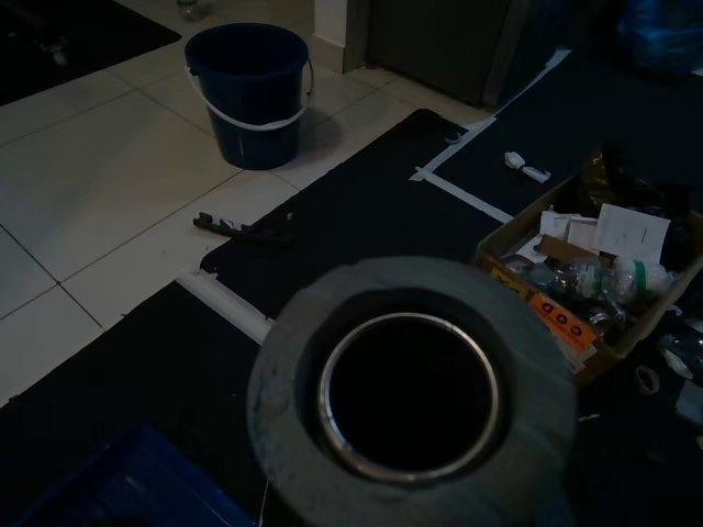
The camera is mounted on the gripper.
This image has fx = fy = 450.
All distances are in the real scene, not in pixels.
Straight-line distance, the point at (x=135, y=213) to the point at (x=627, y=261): 1143 mm.
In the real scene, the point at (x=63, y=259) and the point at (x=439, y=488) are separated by 1137 mm, point to point.
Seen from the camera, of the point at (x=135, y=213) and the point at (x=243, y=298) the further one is the point at (x=135, y=213).
